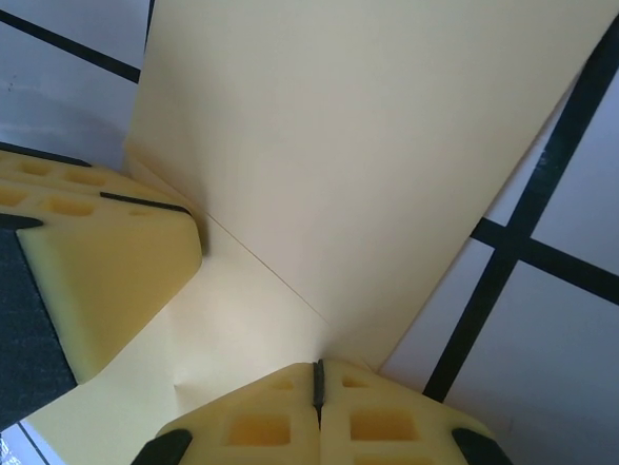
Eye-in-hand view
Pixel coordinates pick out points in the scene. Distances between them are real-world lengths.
Distance between point <450, 320> and point <119, 322> please
Answer in a sentence.
=> Measured point to point, point <450, 320> and point <119, 322> are 0.068 m apart.
distance camera point <403, 64>
Answer in a sentence.
=> From where the picture was taken, point <403, 64> is about 0.072 m away.
What distance is point <377, 361> from the camera at? Tell me briefly.
=> Along the camera's viewing axis, point <377, 361> is 0.086 m out.
Measure the straight-line distance from point <377, 361> to point <220, 270>. Tell me briefly.
=> As the crow flies, point <377, 361> to point <220, 270> is 0.047 m.
What's the z-distance of point <414, 109> from the camera? Tell me briefly.
=> Point <414, 109> is at a depth of 0.072 m.
Does point <220, 270> lie beyond 0.045 m of the camera? Yes or no?
=> Yes
Guess how far point <119, 322> is from the lens. Answer in a sentence.
=> From the viewpoint of this photo, point <119, 322> is 0.089 m away.
